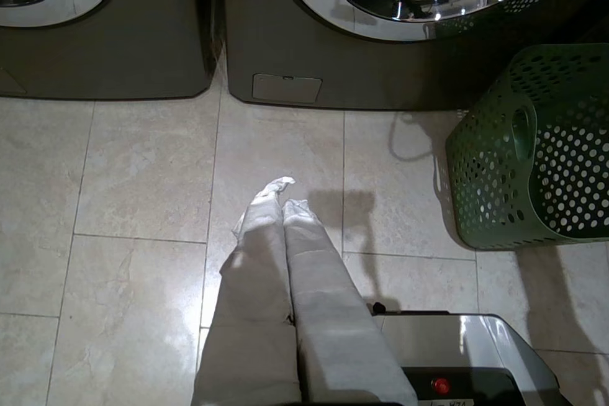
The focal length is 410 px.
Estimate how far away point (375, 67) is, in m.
0.911
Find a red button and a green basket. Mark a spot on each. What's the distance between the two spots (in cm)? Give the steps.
Red button: pixel (440, 383), depth ≈ 69.9 cm
Green basket: pixel (562, 197), depth ≈ 95.7 cm
Gap in the image plane ≈ 54.1 cm
Depth gap = 95.7 - 69.9 = 25.8 cm
Straight-line distance = √(gap in the image plane² + depth gap²) = √(54.1² + 25.8²) = 59.9 cm
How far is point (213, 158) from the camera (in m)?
1.078
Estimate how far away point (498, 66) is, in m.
0.906
